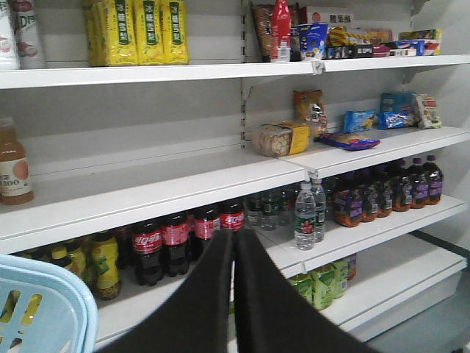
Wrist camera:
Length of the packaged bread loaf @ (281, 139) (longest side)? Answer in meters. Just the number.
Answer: 0.181
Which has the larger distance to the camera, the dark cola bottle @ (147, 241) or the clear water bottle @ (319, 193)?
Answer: clear water bottle
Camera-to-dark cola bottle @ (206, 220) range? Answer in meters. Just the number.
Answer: 1.042
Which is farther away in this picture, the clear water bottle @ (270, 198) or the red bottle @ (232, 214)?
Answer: clear water bottle
